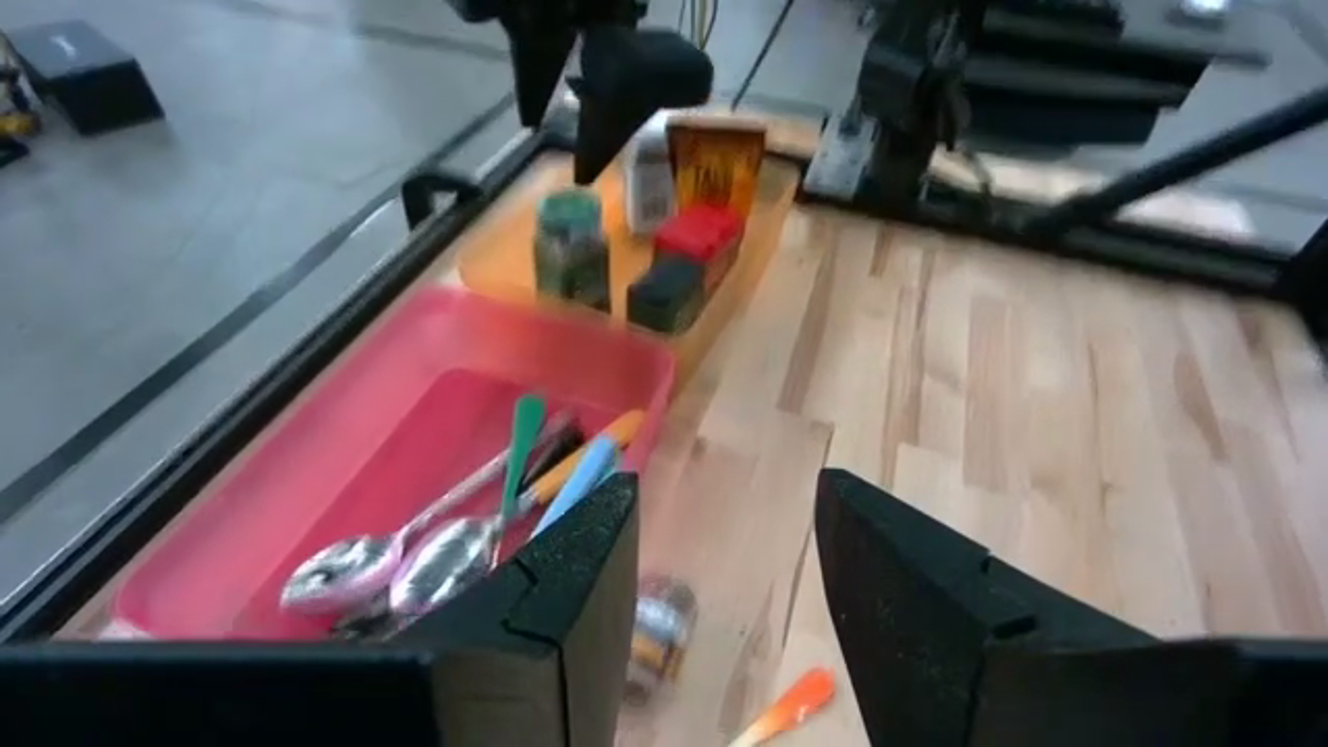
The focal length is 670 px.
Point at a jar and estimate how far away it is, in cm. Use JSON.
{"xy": [569, 245], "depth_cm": 45.3}
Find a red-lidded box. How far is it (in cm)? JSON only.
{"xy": [696, 235], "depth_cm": 47.9}
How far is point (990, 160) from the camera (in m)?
0.733
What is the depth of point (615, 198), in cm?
65.9
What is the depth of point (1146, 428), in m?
0.478
